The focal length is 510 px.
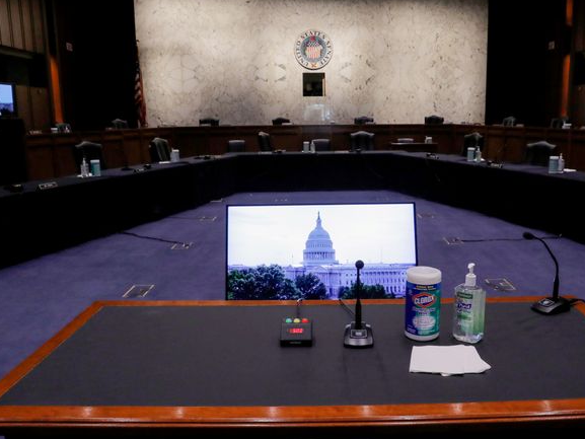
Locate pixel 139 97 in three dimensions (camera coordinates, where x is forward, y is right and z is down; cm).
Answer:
(1166, -334, -267)

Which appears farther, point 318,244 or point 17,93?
point 17,93

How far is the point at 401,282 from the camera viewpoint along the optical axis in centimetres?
172

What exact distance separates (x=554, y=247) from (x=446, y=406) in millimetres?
4112

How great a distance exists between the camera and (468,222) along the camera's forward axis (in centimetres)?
565

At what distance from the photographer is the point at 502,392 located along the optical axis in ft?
3.45

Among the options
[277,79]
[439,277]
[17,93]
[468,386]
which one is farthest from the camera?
[277,79]

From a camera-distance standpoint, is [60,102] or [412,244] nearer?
[412,244]

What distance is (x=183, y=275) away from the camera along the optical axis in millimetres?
4117

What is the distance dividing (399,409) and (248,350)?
18.2 inches

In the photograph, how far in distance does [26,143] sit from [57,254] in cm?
365

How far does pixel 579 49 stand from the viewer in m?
10.3

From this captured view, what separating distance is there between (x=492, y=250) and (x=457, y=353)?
3.57 m

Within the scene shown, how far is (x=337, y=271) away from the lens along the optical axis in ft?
5.45

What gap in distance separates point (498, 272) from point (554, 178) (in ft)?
4.96

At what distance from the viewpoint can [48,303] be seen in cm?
359

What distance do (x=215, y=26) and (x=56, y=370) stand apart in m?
11.8

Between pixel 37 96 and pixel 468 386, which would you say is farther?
pixel 37 96

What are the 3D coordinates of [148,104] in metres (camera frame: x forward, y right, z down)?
(12.53, -3.38, -2.70)

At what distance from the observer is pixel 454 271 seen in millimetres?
3976

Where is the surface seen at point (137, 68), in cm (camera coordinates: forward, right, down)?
(1174, -340, -333)

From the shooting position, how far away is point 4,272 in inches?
169

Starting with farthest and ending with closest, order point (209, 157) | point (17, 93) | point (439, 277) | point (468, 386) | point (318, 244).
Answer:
point (17, 93), point (209, 157), point (318, 244), point (439, 277), point (468, 386)
